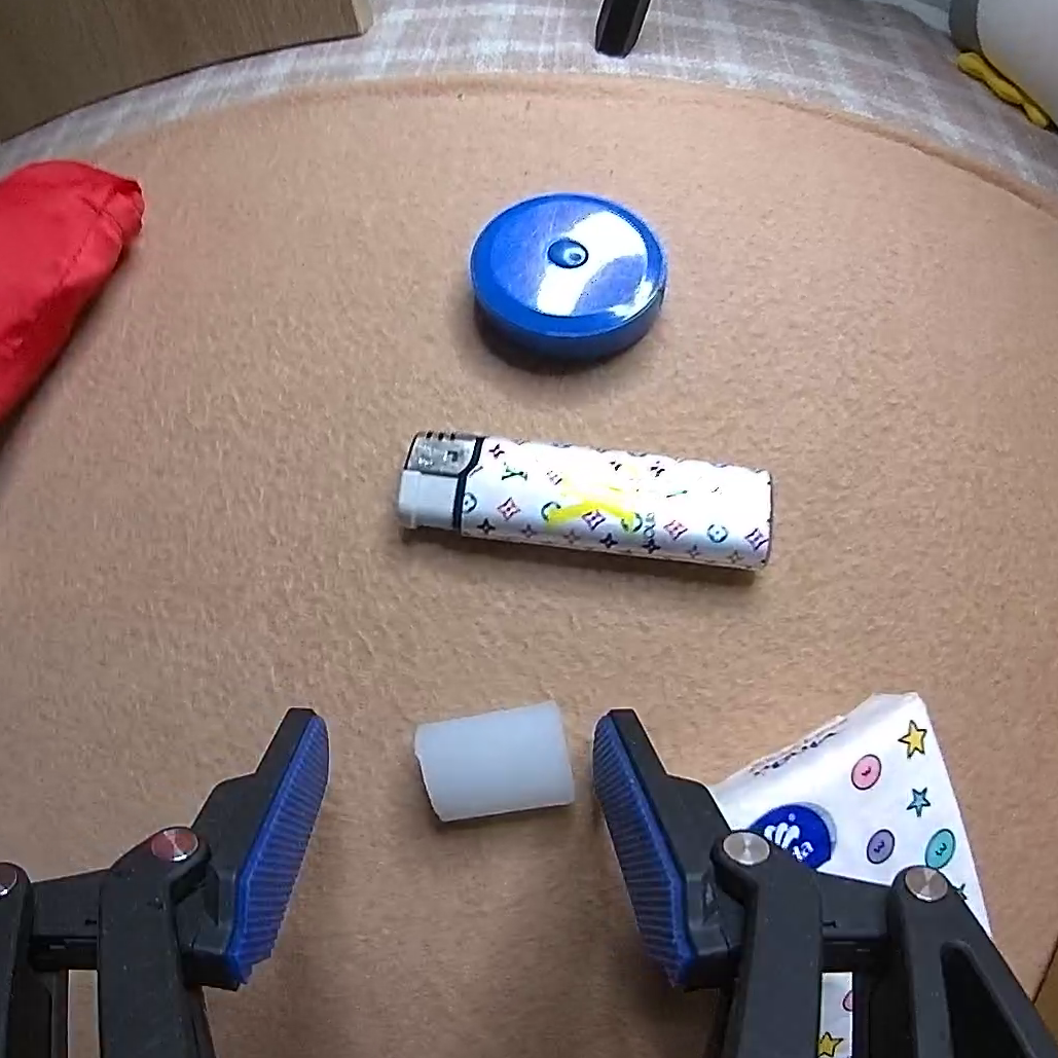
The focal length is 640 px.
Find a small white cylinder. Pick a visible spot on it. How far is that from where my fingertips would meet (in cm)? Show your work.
Where the fingertips would meet: at (462, 734), depth ≈ 12.9 cm
Small white cylinder: at (495, 761), depth ≈ 12.0 cm
Ahead = object depth − fingertip depth = 12.0 − 12.9 = -0.9 cm
Right of the fingertips ≈ 0.6 cm
Down from the fingertips ≈ 0.3 cm
Total distance = √(ahead² + right² + down²) = √((-0.9)² + 0.6² + 0.3²) = 1.1 cm
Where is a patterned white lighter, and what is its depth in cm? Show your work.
Position in the image: (588, 505)
Opposite edges: (399, 476), (772, 522)
Size in the image = √((772 − 399)² + (522 − 476)²) = 376 px
Real size ≈ 8.2 cm
Depth = focal length × real size / size in the image = 640 × 8.2 / 376 = 14.0 cm
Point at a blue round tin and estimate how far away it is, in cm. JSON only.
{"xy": [567, 270], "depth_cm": 14.3}
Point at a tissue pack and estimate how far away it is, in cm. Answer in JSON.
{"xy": [866, 834], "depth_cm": 8.9}
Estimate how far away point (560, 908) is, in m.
0.122
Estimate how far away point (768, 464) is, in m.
0.137
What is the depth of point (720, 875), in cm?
7.1
